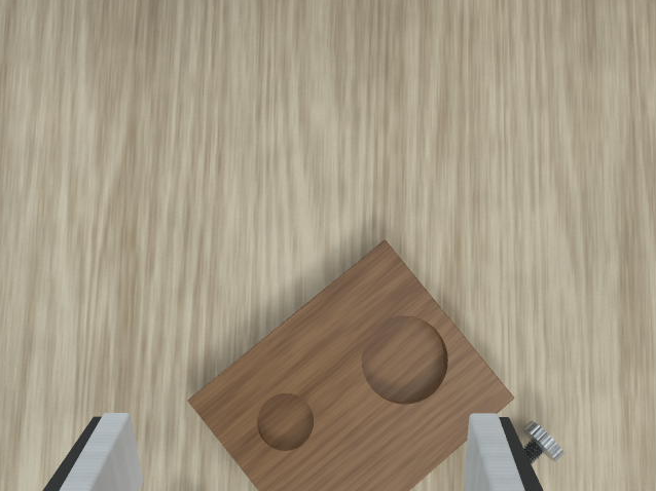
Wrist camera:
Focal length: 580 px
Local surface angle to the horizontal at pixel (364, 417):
0°
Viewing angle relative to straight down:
6°
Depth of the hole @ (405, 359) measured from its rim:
0.3 inches
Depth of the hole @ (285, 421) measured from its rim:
0.2 inches
